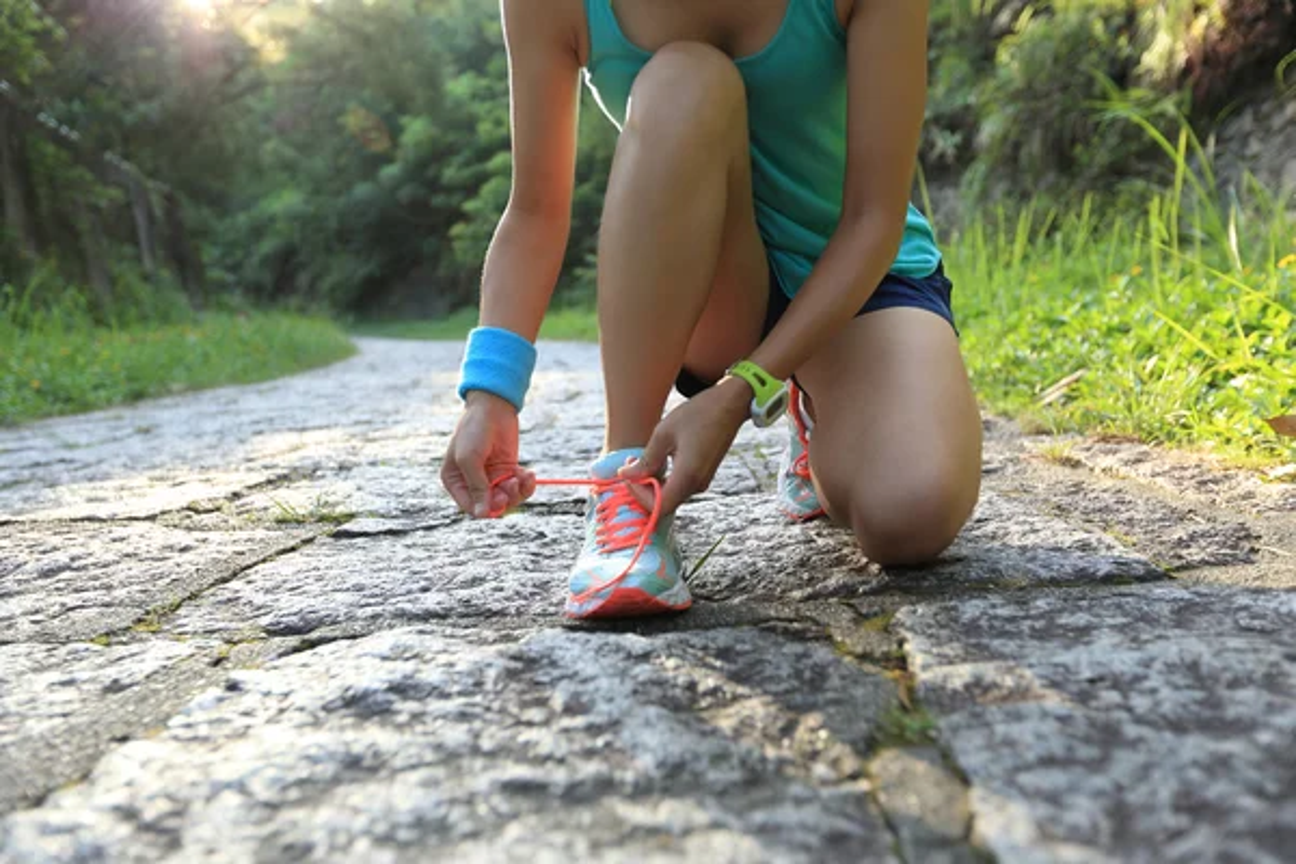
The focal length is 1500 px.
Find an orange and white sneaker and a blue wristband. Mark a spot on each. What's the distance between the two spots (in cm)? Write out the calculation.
Orange and white sneaker: pixel (625, 554), depth ~ 141.8 cm
Blue wristband: pixel (497, 366), depth ~ 153.0 cm
Offset across the image ~ 22.5 cm
Depth offset = 153.0 - 141.8 = 11.2 cm
Distance = sqrt(offset across the image**2 + depth offset**2) = sqrt(22.5**2 + 11.2**2) = 25.1 cm
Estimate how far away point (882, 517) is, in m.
1.474
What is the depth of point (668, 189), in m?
1.484
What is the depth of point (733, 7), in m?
1.583
